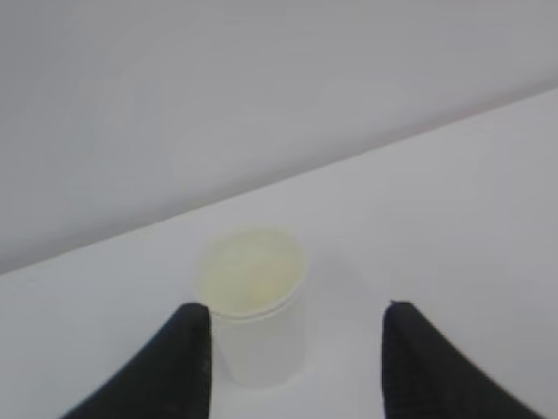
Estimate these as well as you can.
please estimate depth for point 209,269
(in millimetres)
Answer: About 345 millimetres.
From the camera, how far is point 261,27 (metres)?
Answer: About 0.456 metres.
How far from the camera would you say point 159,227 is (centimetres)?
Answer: About 51.1 centimetres.
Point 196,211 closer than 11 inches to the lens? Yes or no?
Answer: No.
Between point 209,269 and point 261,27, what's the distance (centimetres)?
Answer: About 21.2 centimetres.
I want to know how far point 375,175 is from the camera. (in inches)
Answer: About 20.8 inches.
